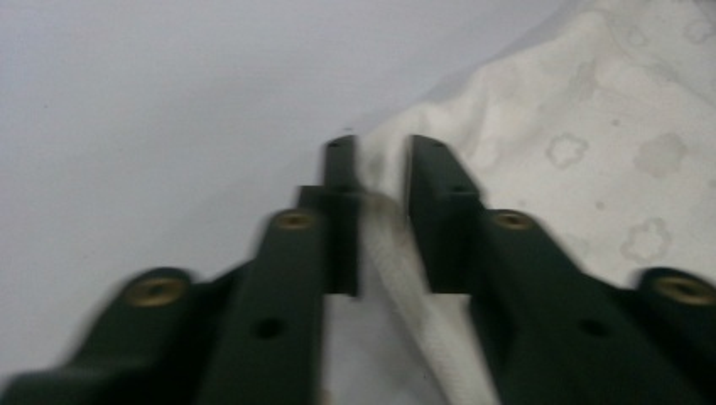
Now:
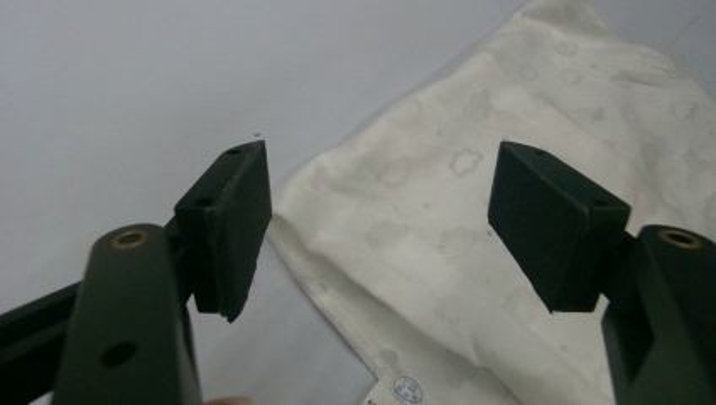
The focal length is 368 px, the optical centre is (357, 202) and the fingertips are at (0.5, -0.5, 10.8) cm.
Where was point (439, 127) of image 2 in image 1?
[541, 101]
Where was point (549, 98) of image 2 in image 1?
[673, 72]
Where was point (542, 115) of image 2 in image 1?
[665, 94]
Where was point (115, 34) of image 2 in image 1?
out of view
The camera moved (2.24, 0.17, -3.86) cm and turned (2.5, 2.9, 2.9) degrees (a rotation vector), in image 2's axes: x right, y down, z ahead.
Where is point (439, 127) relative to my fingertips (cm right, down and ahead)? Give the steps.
Match in image 1: (541, 101)
Lens distortion: small
Without the rotation = (541, 101) rotated by (-2.5, -2.9, -2.9) degrees = (512, 112)
Disparity in x = 512 - 439 = 73 px
Pixels from centre = 512 - 357 = 155 px
Depth = (focal length * move right - pixels from centre * move ahead) / disparity = (368 * 2.24 - 155 * (-3.86)) / 73 = (824.32 - (-598.3)) / 73 = 1422.62 / 73 = 19.5 cm
Right of the camera = (x - centre x) * depth / focal length = (439 - 357) * 19.5 / 368 = 4.3 cm
Down from the camera = (y - centre y) * depth / focal length = (127 - 202) * 19.5 / 368 = -4.0 cm
Offset = (right, down, depth) - fingertips = (4.3, -4.0, 19.5) - (0.5, -0.5, 10.8) = (3.8, -3.5, 8.7) cm
Between the fingers? no
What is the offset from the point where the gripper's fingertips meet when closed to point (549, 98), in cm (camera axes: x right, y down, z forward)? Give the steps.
Match in image 1: (673, 72)
Lens distortion: small
Without the rotation = (673, 72) rotated by (-2.5, -2.9, -2.9) degrees = (632, 80)
Disparity in x = 632 - 549 = 83 px
Pixels from centre = 632 - 357 = 275 px
Depth = (focal length * move right - pixels from centre * move ahead) / disparity = (368 * 2.24 - 275 * (-3.86)) / 83 = (824.32 - (-1061.5)) / 83 = 1885.82 / 83 = 22.7 cm
Right of the camera = (x - centre x) * depth / focal length = (549 - 357) * 22.7 / 368 = 11.8 cm
Down from the camera = (y - centre y) * depth / focal length = (98 - 202) * 22.7 / 368 = -6.4 cm
Offset = (right, down, depth) - fingertips = (11.8, -6.4, 22.7) - (0.5, -0.5, 10.8) = (11.3, -5.9, 11.9) cm
Between the fingers? no
